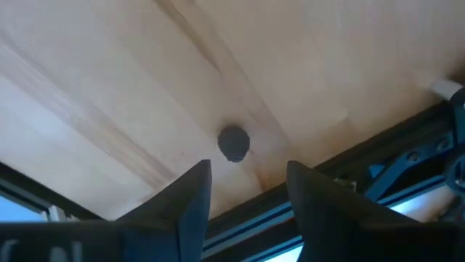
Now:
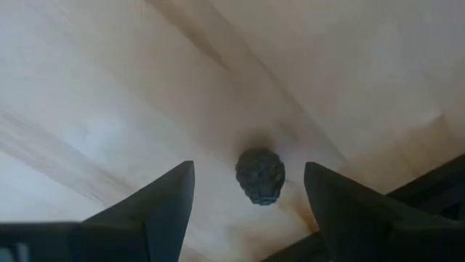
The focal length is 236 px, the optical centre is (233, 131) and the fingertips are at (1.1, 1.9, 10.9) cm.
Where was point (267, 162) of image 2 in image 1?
[239, 135]
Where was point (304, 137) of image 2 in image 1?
[264, 122]
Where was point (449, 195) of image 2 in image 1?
[350, 166]
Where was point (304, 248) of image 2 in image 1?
[257, 202]
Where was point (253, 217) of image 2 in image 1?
[225, 177]
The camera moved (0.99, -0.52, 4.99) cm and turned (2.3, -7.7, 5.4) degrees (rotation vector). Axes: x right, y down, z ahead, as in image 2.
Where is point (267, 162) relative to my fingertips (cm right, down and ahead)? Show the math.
Same point in image 1: (239, 135)
Lens distortion: small
With the camera's turn undone = (239, 135) rotated by (-2.3, 7.7, -5.4) degrees = (272, 142)
Parallax in y = 142 - 162 = -20 px
Pixels from centre = 142 - 131 = 11 px
Depth = (focal length * move down - pixels from centre * move ahead) / parallax = (236 * (-0.52) - 11 * 4.99) / (-20) = (-122.72 - 54.89) / (-20) = -177.61 / (-20) = 8.9 cm
Right of the camera = (x - centre x) * depth / focal length = (267 - 233) * 8.9 / 236 = 1.3 cm
Down from the camera = (y - centre y) * depth / focal length = (162 - 131) * 8.9 / 236 = 1.2 cm
From the fingertips = (right, down, depth) - fingertips = (1.3, 1.2, 8.9) - (1.1, 1.9, 10.9) = (0.2, -0.7, -2.0) cm
Between the fingers? maybe
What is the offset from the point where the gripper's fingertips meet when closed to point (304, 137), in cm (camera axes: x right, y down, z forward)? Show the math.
Same point in image 1: (264, 122)
Lens distortion: small
With the camera's turn undone = (264, 122) rotated by (-2.3, 7.7, -5.4) degrees = (296, 127)
Parallax in y = 127 - 137 = -10 px
Pixels from centre = 127 - 131 = -4 px
Depth = (focal length * move down - pixels from centre * move ahead) / parallax = (236 * (-0.52) - (-4) * 4.99) / (-10) = (-122.72 - (-19.96)) / (-10) = -102.76 / (-10) = 10.3 cm
Right of the camera = (x - centre x) * depth / focal length = (304 - 233) * 10.3 / 236 = 3.1 cm
Down from the camera = (y - centre y) * depth / focal length = (137 - 131) * 10.3 / 236 = 0.3 cm
From the fingertips = (right, down, depth) - fingertips = (3.1, 0.3, 10.3) - (1.1, 1.9, 10.9) = (2.0, -1.6, -0.6) cm
Between the fingers? maybe
